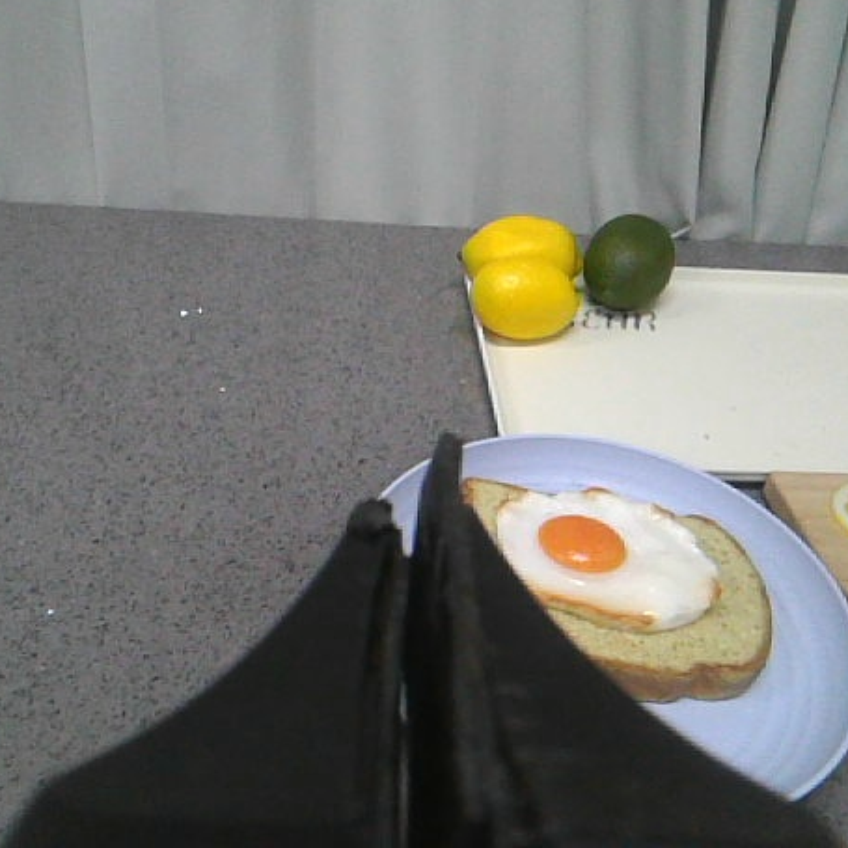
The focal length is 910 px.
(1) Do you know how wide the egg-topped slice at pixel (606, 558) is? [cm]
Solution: I'd estimate 10.4 centimetres.
